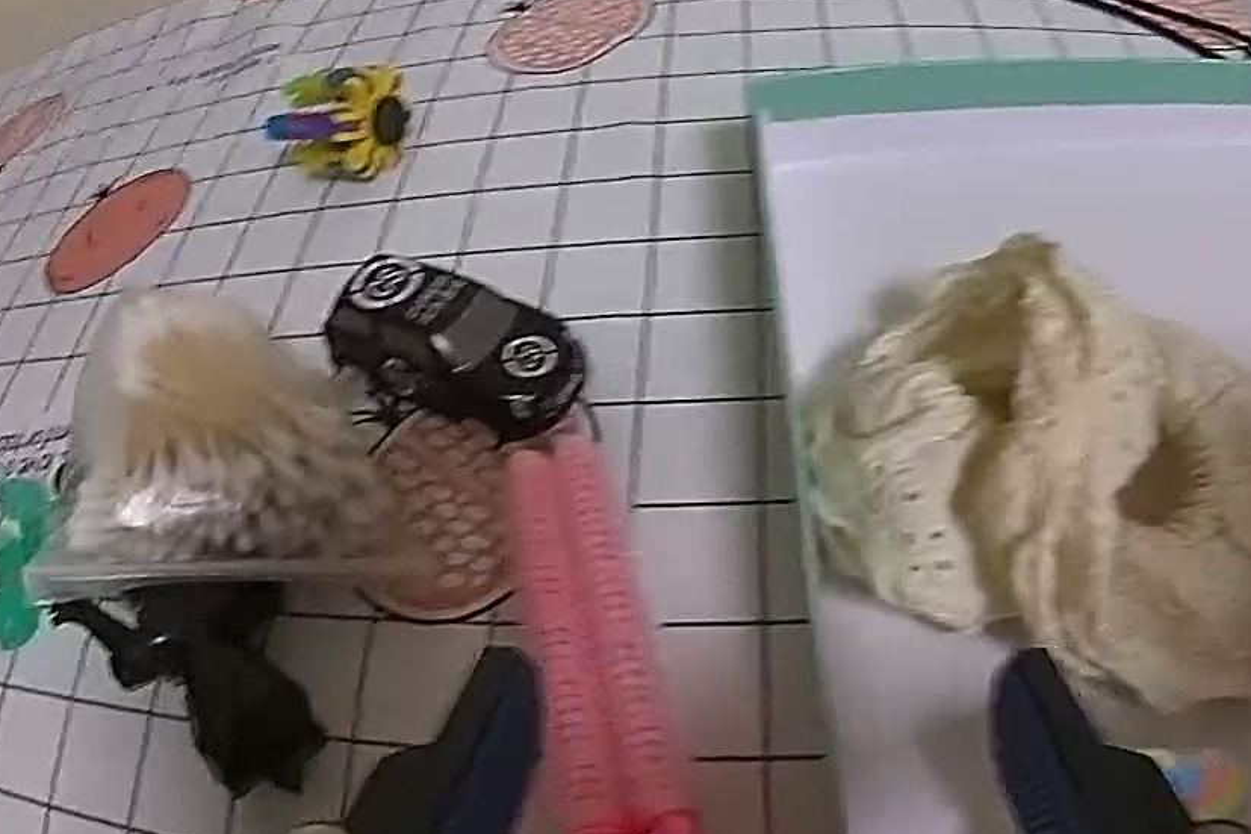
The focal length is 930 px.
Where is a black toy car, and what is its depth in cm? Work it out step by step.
Position in the image: (440, 341)
Opposite edges: (431, 411), (483, 285)
Size in pixels = sqrt((483 - 431)^2 + (411 - 285)^2) = 136 px
Real size: about 3.3 cm
Depth = focal length * real size / size in pixels = 930 * 3.3 / 136 = 22.6 cm
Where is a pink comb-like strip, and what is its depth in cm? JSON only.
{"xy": [625, 805], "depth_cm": 14.7}
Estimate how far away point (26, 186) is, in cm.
32.4
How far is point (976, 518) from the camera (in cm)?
16.1
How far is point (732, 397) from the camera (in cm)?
22.5
